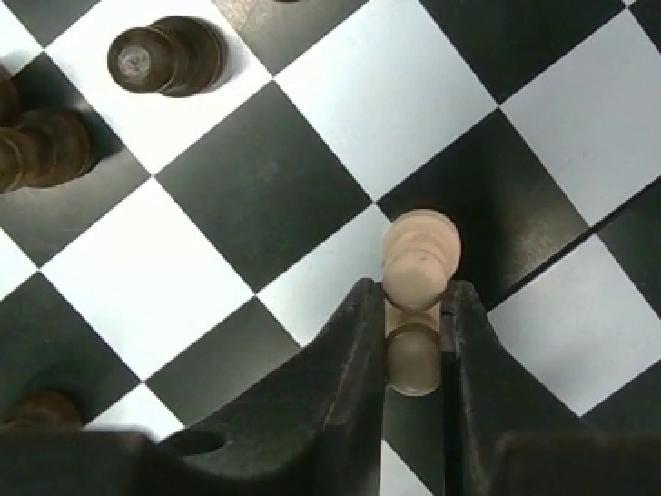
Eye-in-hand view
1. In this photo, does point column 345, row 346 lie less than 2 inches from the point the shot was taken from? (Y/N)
N
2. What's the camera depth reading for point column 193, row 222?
Roughly 6 inches
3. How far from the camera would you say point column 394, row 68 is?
Roughly 6 inches
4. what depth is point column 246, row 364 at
Roughly 7 inches
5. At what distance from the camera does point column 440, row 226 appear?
Roughly 6 inches
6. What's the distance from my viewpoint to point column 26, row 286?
Roughly 7 inches
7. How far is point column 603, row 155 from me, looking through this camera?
Roughly 6 inches
